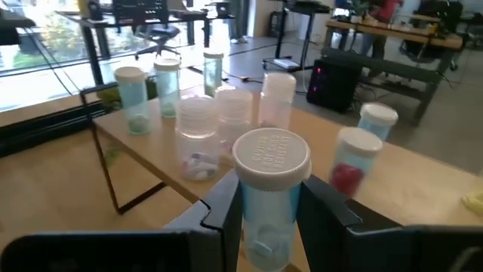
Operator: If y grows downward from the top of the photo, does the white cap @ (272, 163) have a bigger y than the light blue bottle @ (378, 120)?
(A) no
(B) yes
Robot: B
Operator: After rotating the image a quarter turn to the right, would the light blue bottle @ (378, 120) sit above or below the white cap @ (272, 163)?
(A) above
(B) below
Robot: B
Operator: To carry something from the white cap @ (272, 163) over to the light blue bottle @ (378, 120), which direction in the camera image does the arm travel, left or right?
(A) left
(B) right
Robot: B
